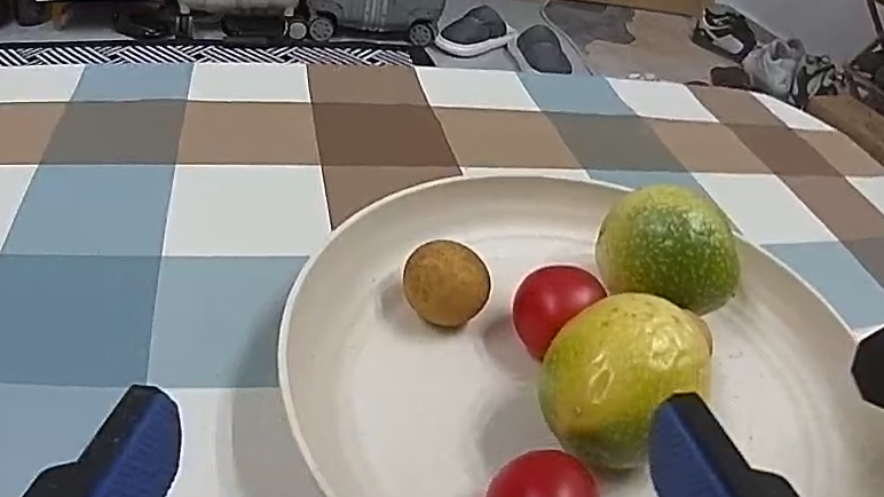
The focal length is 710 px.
If this photo were flipped left to right, which half would the yellow-green fruit near 623,379 appear in, right or left? Answer: left
Measuring sideways from the cream plate near 800,440, which edge of the frame, right or left, could a ruler reach only in the longest distance? Answer: left
If the photo were a map with north at the top, would the yellow-green fruit near 623,379 be north of the brown longan? Answer: no
Suppose the image is a map with north at the top. Is the yellow-green fruit near 623,379 north of the brown longan? Answer: no
Poking the yellow-green fruit near 623,379 so it drifts away from the brown longan: right or left side, as the camera sees it? Answer: left
Which direction of camera yaw, right or left, would bring the cream plate near 800,440 closer to the middle of the image? Answer: right
